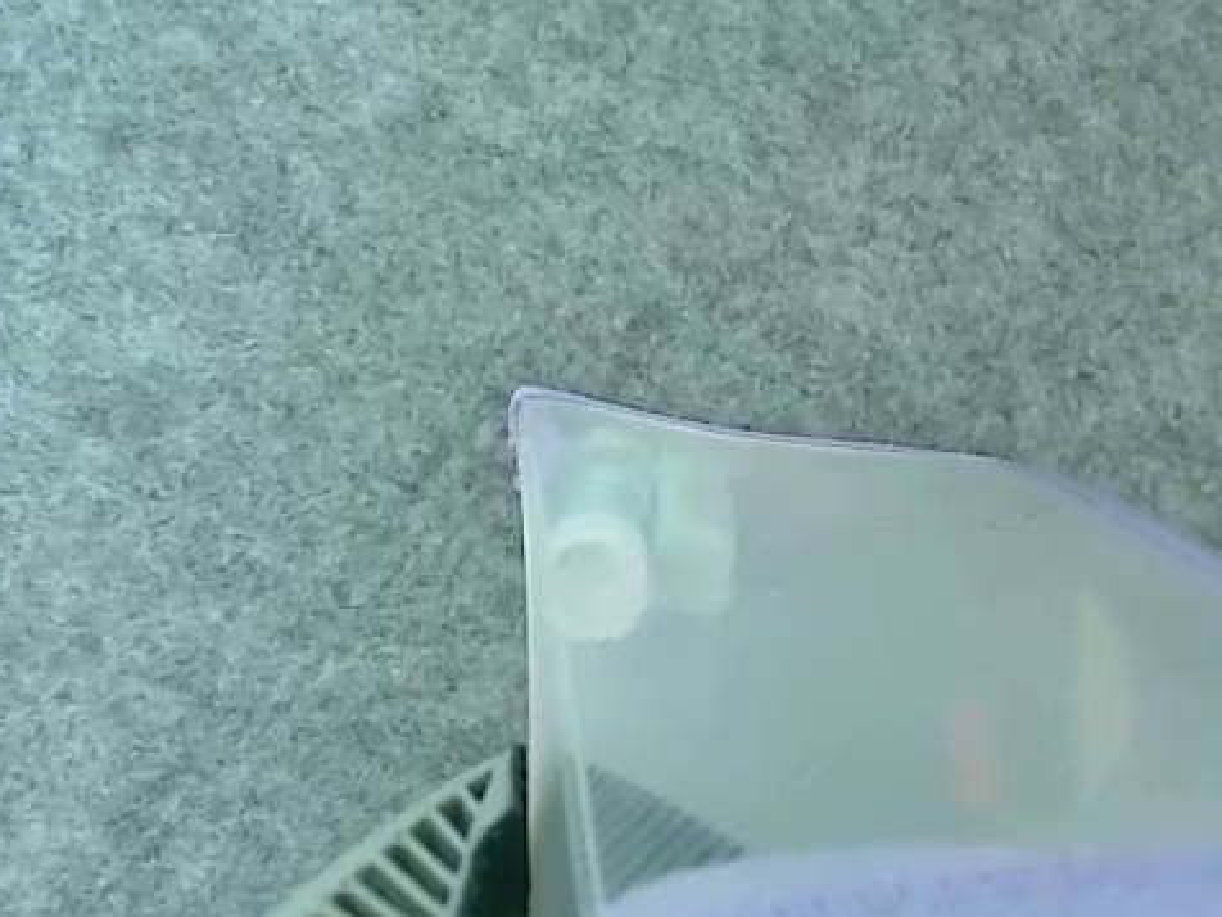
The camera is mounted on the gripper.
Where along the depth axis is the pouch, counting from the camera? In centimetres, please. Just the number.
26.9

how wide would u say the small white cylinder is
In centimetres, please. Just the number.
2.2

